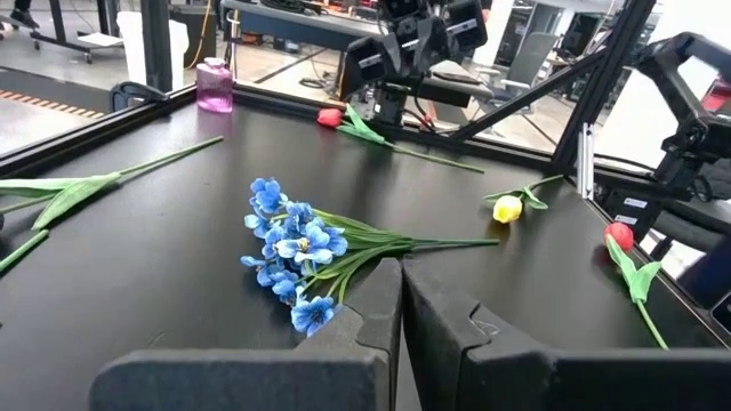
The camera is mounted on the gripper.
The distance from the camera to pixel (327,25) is 97.7 cm.
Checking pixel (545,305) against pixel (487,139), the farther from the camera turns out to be pixel (487,139).
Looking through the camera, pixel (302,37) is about 100.0 cm away.
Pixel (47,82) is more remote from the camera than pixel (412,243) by 244.2 cm.
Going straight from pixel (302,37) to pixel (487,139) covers 58.9 cm.
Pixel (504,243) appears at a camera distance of 44.4 cm.
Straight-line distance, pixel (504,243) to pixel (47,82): 370.9 cm.
